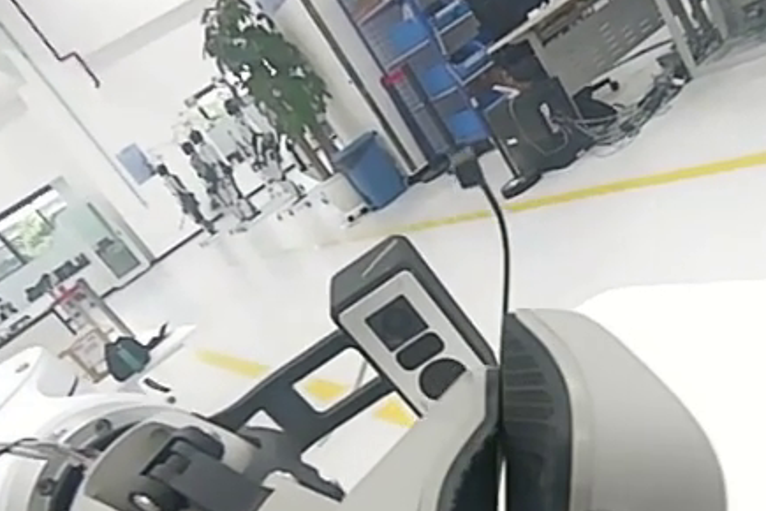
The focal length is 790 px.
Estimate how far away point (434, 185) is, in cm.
510.6
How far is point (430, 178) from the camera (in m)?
5.179
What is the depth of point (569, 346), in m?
0.113
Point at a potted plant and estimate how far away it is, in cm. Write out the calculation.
Position in the image: (243, 43)
Edges: (206, 10), (334, 138)
Size in pixels = sqrt((334 - 206)^2 + (138 - 10)^2) = 181 px
Actual size: about 123.5 cm
Depth = focal length * actual size / size in pixels = 790 * 123.5 / 181 = 539.0 cm
